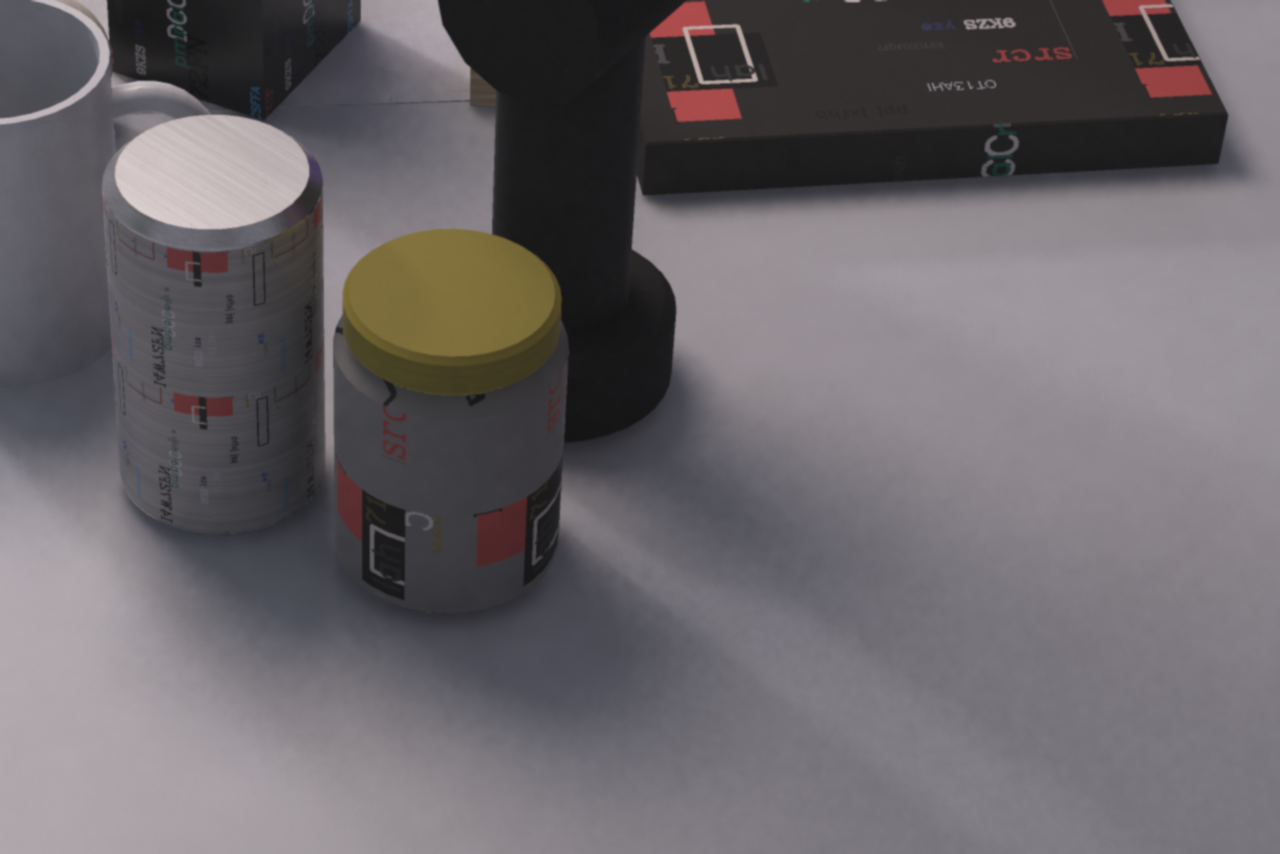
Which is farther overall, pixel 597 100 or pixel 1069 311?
pixel 1069 311

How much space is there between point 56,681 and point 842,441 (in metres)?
0.275

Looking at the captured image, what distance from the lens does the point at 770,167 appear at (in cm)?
120.6

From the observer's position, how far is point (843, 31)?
1252mm

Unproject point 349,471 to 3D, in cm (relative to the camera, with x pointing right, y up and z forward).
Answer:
(-8.8, -1.4, 101.1)

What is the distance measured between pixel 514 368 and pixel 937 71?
0.319 m

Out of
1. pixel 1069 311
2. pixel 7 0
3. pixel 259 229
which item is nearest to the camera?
pixel 259 229

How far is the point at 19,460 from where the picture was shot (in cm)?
108.0

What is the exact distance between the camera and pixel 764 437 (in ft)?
3.637

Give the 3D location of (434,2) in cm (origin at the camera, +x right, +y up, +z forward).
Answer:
(-8.0, 16.5, 129.4)

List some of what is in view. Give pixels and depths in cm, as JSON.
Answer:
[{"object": "jar", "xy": [449, 420], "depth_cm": 97.7}]

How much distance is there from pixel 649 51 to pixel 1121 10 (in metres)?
0.186

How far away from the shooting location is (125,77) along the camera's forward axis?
4.084ft

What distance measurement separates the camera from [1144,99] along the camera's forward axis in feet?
4.029

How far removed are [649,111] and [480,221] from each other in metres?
0.074

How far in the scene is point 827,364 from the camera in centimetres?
114.0

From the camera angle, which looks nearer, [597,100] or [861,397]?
[597,100]

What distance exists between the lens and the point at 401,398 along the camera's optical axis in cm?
97.9
